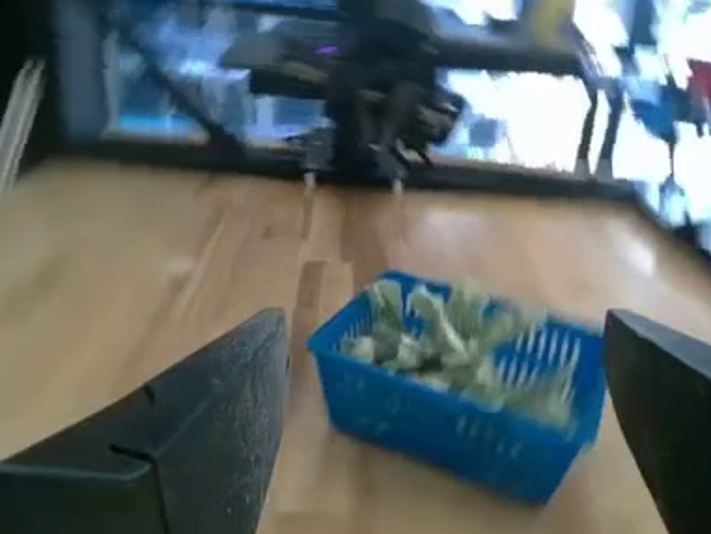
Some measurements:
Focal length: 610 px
Give the lateral move that would center the gripper on the blue bin seen at 497,449.
=> Roughly 1.5 in to the right.
What's the approach-axis offset to the blue bin seen at 497,449 from the fingertips?
=> 5.6 in from the fingertips.
In the image, to point at the blue bin seen at 497,449, up or down for the end effector?
=> Move the hand down.
